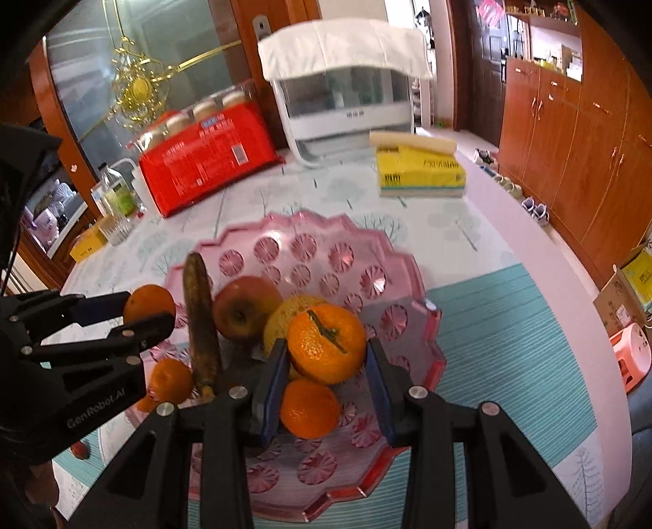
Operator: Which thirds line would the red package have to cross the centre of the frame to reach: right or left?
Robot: right
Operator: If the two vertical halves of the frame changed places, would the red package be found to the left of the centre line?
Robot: no
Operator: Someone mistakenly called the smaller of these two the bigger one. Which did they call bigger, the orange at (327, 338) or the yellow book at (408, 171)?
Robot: the orange
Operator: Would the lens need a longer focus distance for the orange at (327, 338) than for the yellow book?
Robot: no
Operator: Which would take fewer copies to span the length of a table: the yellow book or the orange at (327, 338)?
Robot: the yellow book
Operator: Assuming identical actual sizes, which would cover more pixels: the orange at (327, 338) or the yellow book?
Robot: the orange
